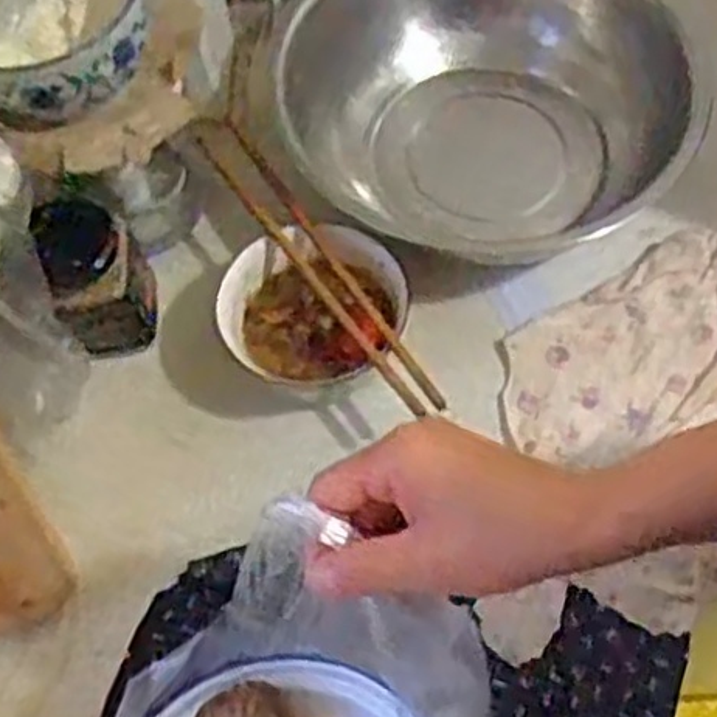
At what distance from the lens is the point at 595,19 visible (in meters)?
0.731

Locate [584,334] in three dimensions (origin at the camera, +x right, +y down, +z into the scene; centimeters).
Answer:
(14.5, -1.5, 66.8)

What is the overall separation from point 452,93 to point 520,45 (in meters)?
0.058

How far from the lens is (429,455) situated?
381 millimetres

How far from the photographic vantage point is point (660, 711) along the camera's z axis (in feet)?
1.790

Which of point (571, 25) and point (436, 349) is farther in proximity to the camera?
point (571, 25)

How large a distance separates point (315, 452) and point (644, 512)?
299mm

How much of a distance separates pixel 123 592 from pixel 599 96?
0.452 m

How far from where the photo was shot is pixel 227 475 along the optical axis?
63.5 cm

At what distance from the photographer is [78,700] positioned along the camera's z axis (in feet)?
1.972

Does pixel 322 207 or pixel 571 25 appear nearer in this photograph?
pixel 322 207

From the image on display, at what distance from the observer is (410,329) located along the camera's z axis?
669 mm

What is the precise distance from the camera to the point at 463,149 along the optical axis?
2.488ft

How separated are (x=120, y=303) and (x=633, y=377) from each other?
313 mm

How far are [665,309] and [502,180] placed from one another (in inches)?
6.15

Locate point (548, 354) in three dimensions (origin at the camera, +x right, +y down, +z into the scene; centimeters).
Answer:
(12.2, -0.2, 66.5)

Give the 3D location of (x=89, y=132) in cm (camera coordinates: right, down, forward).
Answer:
(-14.7, -12.5, 63.3)

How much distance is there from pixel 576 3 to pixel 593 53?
1.41 inches

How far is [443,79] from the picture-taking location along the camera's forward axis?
76.9 centimetres

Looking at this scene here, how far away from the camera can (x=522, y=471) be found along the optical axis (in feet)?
1.240
